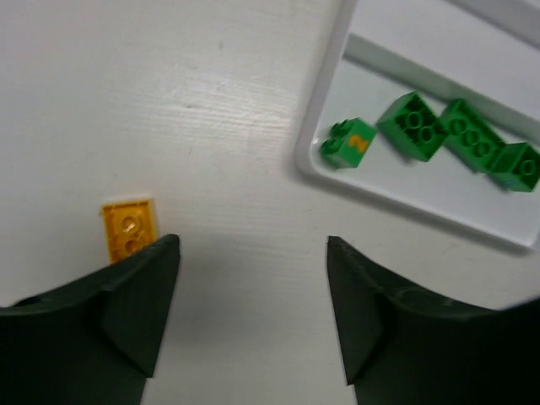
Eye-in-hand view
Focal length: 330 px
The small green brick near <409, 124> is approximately 5 cm in width.
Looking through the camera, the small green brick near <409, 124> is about 26 cm away.
